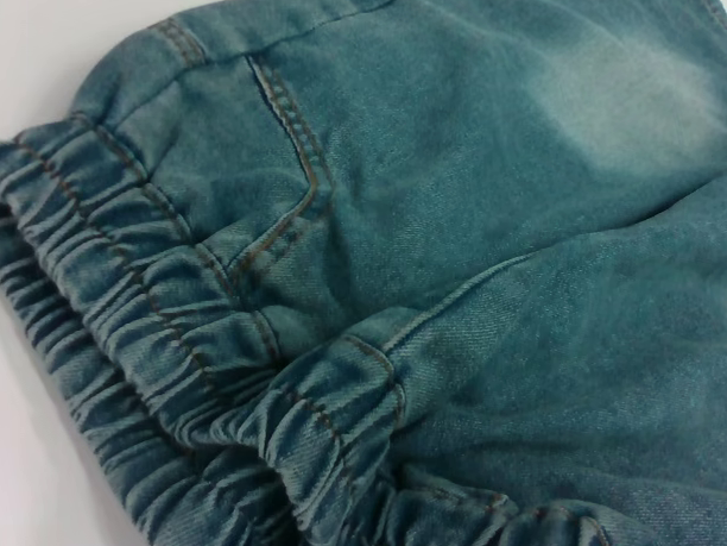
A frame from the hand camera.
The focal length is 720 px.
[request] How far is the surface at (x=381, y=390) from me, looking through this camera? I need it in centimetres. Format: JSON
[reply] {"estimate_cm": 19.5}
[request] Find the distance between the surface at (x=573, y=274) and the camera. I need it in centimetres. Format: JSON
[reply] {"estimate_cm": 25.9}
[request] From this vantage point, how far off is the surface at (x=354, y=57)? I need it in centimetres. Format: JSON
[reply] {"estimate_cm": 29.4}
[request] Ranking the surface at (x=721, y=410) and the surface at (x=432, y=388) by distance from the camera, which comes out farther? Format: JSON
[reply] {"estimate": "surface at (x=721, y=410)"}
[request] Who's closer to the camera, the surface at (x=454, y=204) or the surface at (x=214, y=426)? Format: JSON
[reply] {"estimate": "surface at (x=214, y=426)"}
